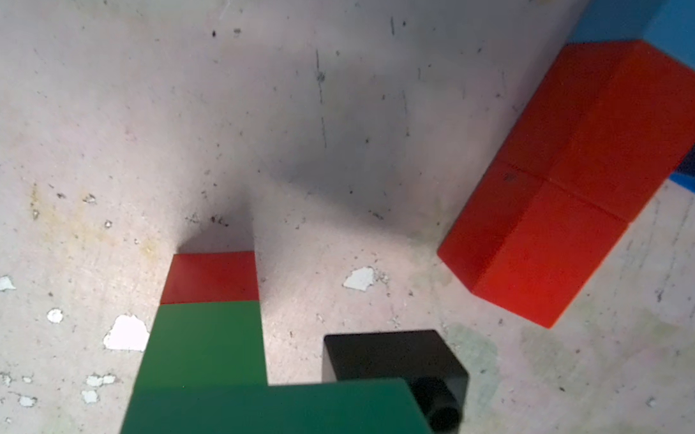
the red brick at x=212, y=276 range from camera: 145 mm.
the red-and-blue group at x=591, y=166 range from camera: 149 mm.
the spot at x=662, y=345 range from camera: 216 mm.
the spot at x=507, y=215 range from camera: 157 mm.
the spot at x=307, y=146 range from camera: 162 mm.
